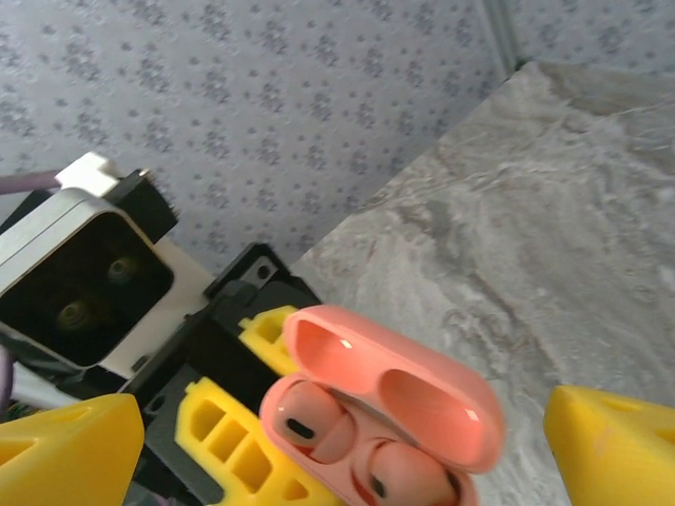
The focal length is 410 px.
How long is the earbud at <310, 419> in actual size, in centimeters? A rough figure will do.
2
